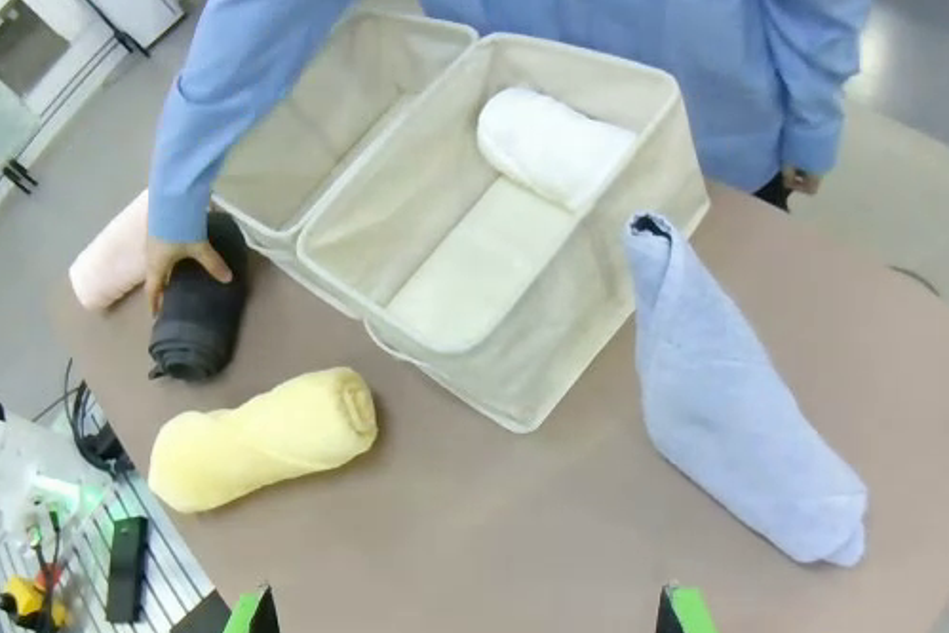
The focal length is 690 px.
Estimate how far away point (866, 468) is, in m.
0.443
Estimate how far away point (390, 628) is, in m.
0.544
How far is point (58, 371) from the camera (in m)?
2.489
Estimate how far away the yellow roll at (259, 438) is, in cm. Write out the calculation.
True size ≈ 8.0 cm
Opposite edges: (247, 399), (274, 482)
Apparent size = √((274 - 247)² + (482 - 399)²) = 87 px
Depth = focal length · true size / apparent size = 690 · 8.0 / 87 = 63.4 cm
